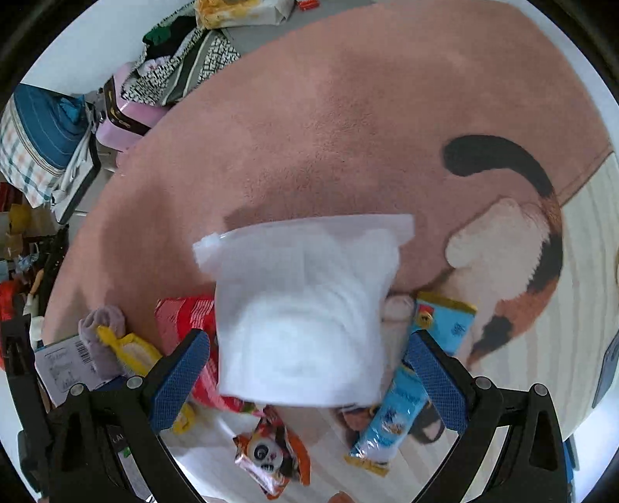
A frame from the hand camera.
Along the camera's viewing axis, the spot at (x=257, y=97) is seventeen centimetres out.
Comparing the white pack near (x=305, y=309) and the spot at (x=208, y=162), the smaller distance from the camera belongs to the white pack near (x=305, y=309).
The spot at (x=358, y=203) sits seventeen centimetres from the camera.
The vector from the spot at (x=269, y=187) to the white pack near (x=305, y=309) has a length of nine centimetres.
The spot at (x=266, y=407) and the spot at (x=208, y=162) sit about twenty-two centimetres from each other.
